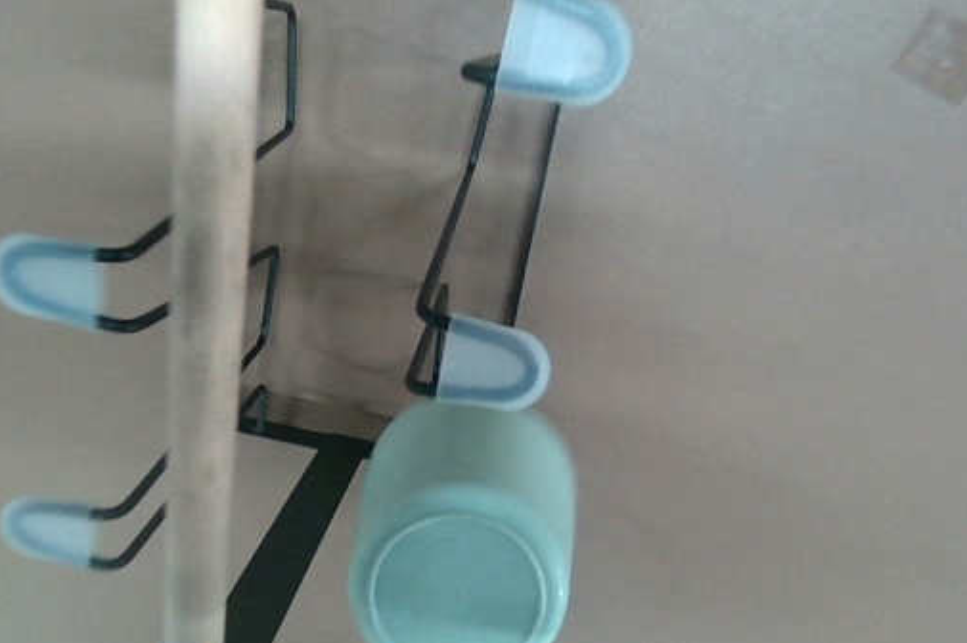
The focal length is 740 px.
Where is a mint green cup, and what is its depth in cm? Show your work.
Location: (468, 502)
Edges: (357, 538), (571, 560)
Span in the image = √((571 - 357)² + (560 - 538)²) = 215 px
Physical span ≈ 5.9 cm
Distance from the camera = focal length × physical span / span in the image = 740 × 5.9 / 215 = 20.3 cm
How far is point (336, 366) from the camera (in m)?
0.334
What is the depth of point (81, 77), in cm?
29.2
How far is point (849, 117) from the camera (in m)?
0.273
